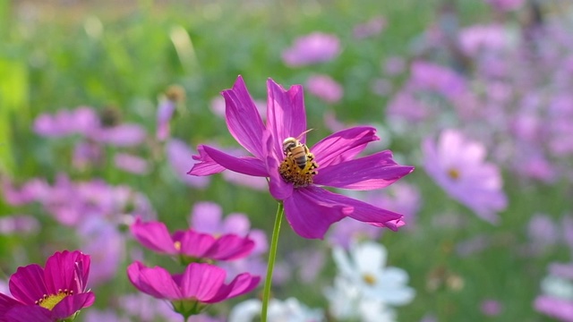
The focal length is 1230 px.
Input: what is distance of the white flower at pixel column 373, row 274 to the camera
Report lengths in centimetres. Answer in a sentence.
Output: Looking through the camera, the white flower at pixel column 373, row 274 is about 67.8 cm away.
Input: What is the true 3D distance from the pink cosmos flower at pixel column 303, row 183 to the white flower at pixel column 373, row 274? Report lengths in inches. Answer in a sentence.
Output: The vector from the pink cosmos flower at pixel column 303, row 183 to the white flower at pixel column 373, row 274 has a length of 11.2 in.
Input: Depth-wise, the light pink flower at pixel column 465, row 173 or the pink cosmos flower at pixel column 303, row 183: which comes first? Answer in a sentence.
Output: When the light pink flower at pixel column 465, row 173 and the pink cosmos flower at pixel column 303, row 183 are compared by distance to the camera, the closer is the pink cosmos flower.
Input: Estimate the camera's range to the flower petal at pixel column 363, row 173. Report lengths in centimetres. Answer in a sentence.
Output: The depth of the flower petal at pixel column 363, row 173 is 40.1 cm.
